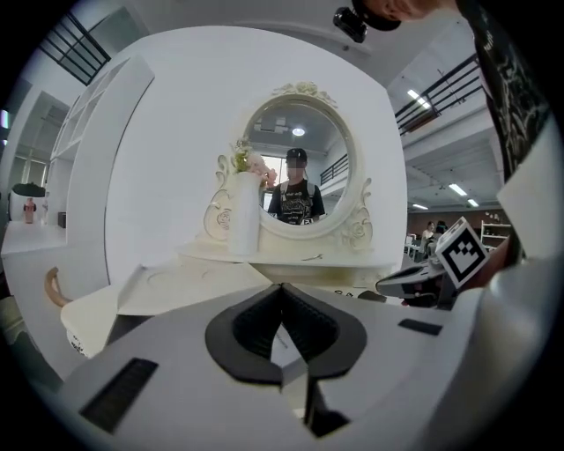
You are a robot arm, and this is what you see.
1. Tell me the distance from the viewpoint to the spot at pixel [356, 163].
48.0 cm
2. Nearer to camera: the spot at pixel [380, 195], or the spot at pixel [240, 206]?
the spot at pixel [240, 206]
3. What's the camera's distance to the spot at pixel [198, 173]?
43.3 cm
